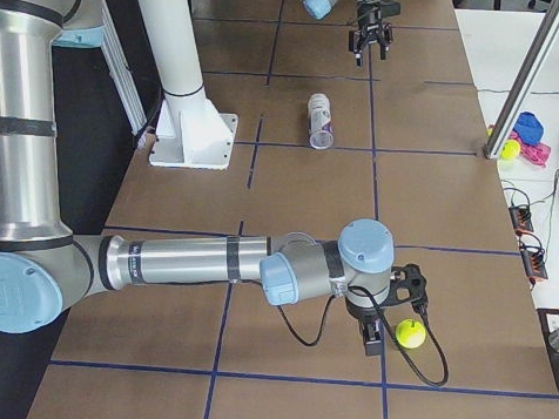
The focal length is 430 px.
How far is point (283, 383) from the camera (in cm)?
100.6
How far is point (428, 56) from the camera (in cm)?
179.5
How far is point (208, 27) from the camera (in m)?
1.908
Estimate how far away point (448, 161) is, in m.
1.436
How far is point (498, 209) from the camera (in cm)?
131.0
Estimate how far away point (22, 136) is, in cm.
55.6
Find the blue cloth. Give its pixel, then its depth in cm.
(529, 128), 165.8 cm
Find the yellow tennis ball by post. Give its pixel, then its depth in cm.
(511, 148), 154.5 cm
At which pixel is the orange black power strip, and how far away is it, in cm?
(533, 258), 128.8 cm
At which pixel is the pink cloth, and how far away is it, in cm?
(539, 154), 157.1 cm
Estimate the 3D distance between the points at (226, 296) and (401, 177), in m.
0.679
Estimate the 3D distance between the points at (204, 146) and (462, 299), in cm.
92.8
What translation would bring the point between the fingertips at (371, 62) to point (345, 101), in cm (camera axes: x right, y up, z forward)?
-5.2, -3.1, 25.8
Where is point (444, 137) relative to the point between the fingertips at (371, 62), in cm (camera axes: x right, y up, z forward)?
27.7, -19.7, 14.3
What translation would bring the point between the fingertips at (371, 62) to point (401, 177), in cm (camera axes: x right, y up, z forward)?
10.0, -35.4, 3.5
